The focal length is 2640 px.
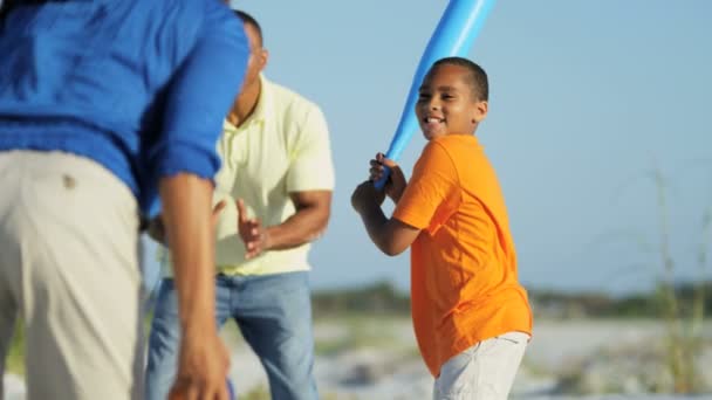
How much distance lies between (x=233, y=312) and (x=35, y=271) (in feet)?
16.7

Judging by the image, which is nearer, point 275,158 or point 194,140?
point 194,140

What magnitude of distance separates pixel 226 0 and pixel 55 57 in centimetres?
76

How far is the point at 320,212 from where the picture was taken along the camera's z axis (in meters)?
8.82

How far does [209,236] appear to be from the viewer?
3.67 m

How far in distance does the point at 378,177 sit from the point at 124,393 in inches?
171

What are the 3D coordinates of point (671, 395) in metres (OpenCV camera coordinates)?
(1.69, 1.05, 14.16)

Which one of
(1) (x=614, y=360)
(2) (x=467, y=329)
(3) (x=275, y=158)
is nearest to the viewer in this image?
(2) (x=467, y=329)

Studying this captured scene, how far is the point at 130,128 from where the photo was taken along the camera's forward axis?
3773 millimetres

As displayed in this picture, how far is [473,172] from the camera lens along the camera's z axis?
7348 millimetres

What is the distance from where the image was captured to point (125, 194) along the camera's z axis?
3760 mm

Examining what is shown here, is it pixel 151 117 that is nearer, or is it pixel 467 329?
pixel 151 117

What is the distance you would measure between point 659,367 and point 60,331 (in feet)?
43.4

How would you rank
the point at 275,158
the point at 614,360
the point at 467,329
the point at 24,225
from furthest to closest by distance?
the point at 614,360, the point at 275,158, the point at 467,329, the point at 24,225

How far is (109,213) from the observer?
3.68 meters

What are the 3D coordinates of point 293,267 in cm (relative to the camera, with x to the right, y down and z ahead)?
(-21, 23, 887)

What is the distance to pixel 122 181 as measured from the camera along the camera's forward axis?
376 centimetres

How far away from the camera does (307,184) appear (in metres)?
8.76

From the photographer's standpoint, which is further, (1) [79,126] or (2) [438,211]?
(2) [438,211]

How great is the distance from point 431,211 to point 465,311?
293 mm

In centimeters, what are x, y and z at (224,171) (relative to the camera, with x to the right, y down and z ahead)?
(-44, -10, 880)

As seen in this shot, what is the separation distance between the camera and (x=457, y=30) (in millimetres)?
9367

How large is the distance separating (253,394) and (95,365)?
1199cm
